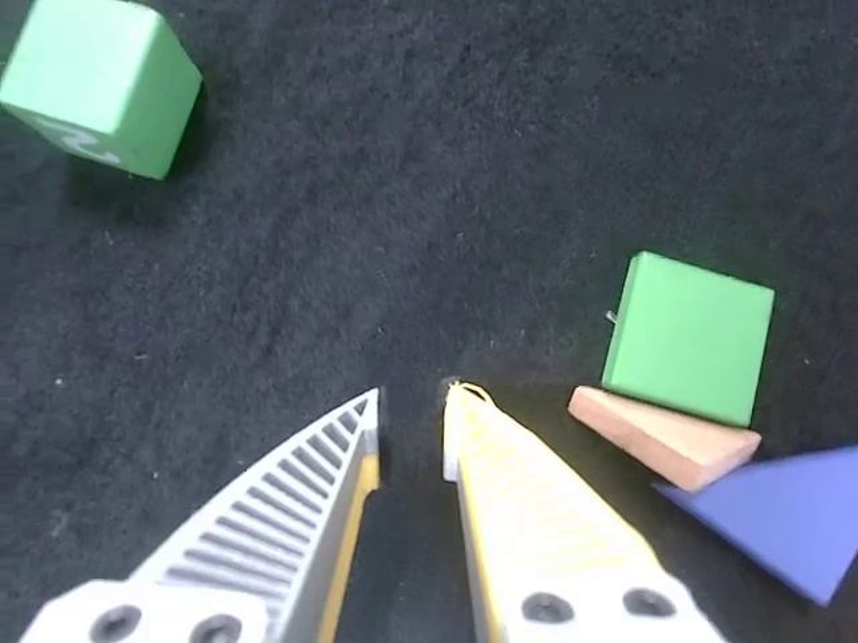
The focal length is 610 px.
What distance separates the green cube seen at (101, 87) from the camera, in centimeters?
12.5 cm.
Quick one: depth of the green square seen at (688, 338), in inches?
5.7 in.
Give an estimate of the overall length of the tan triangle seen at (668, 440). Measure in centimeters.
3.5 cm.
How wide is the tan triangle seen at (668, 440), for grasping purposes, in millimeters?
14 mm.
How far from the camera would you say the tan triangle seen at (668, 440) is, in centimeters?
13.9 cm.
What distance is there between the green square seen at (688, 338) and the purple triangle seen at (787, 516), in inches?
1.8 in.
